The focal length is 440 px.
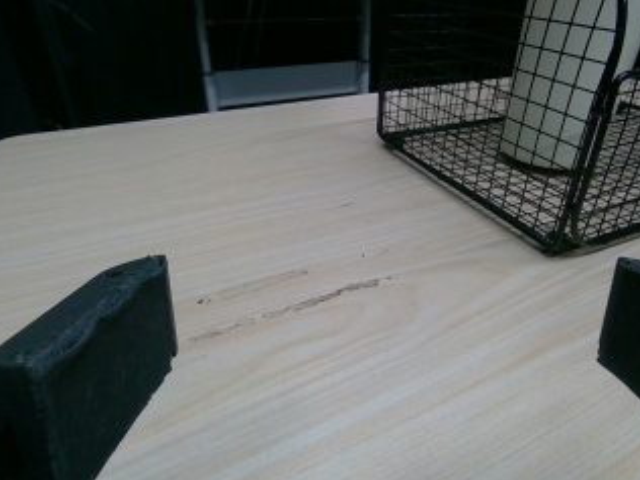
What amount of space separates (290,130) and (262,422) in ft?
1.094

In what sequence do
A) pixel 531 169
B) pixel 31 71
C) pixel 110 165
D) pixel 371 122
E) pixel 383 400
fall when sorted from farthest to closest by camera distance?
pixel 31 71 → pixel 371 122 → pixel 110 165 → pixel 531 169 → pixel 383 400

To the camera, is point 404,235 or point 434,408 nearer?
point 434,408

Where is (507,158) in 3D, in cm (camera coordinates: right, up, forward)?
(15.9, 6.9, 36.4)

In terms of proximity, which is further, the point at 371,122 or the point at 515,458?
the point at 371,122

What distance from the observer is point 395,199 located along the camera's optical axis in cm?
31.4

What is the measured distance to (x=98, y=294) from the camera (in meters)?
0.074

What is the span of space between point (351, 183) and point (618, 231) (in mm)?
182

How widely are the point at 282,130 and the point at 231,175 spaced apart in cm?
11.1

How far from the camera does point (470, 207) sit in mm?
298

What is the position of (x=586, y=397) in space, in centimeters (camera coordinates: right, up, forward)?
(10.4, -6.2, 16.3)

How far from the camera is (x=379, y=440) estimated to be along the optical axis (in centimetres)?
15.4

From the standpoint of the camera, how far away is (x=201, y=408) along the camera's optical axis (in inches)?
6.70

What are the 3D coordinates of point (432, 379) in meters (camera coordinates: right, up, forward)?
(0.046, -0.057, 0.176)

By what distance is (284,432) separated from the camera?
0.522ft

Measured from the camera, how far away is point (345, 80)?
6.929 feet

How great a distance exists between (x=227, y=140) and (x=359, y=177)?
0.494ft

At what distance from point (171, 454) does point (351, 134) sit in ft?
1.120

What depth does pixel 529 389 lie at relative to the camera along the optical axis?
0.169 meters

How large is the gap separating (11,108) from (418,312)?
5.182ft

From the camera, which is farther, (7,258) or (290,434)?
(7,258)

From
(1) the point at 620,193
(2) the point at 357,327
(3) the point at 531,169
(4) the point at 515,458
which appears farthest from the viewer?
(3) the point at 531,169

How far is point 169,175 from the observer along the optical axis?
1.196ft
